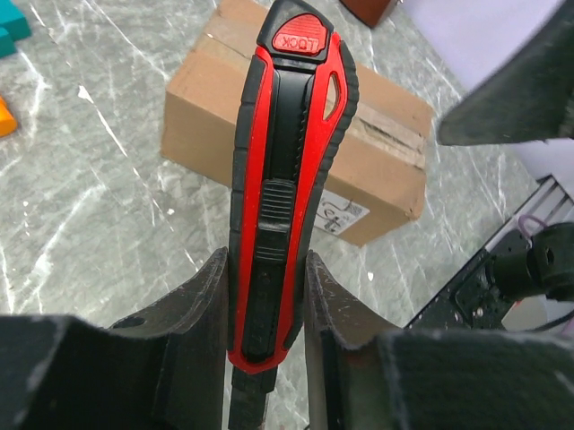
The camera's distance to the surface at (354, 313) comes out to 0.09 m.
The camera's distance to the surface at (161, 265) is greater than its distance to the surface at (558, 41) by 0.19 m.
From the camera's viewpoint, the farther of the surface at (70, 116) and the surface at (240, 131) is the surface at (70, 116).
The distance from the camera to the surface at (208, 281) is 0.11 m.
